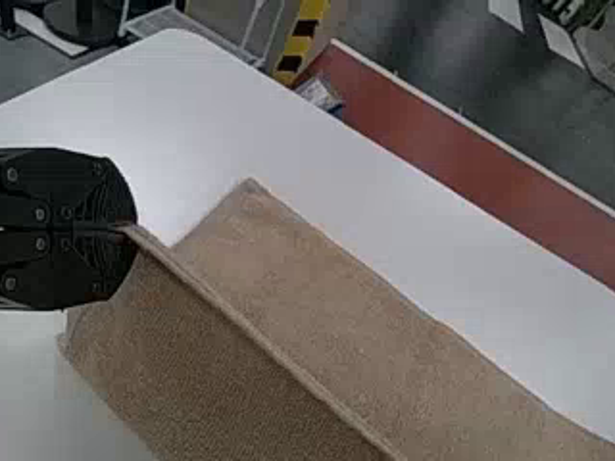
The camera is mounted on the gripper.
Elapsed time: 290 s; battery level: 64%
Query: Guess how far the towel @ (x=302, y=296) is from the lens. A rough figure will do.
Result: 0.32 meters
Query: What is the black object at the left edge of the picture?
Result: Your gripper
Query: Farther one, the spot at (x=421, y=143) or the spot at (x=517, y=335)?
Result: the spot at (x=421, y=143)
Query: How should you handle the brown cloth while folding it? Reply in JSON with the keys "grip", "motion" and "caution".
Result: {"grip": "pinch the edge firmly", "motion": "lift and fold it over slowly", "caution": "avoid dragging or bunching the fabric"}
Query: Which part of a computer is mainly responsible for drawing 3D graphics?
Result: The graphics card (GPU)
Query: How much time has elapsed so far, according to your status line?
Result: 290 seconds have elapsed so far.
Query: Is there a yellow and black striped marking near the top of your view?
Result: Yes, there is a yellow and black striped marking near the top.
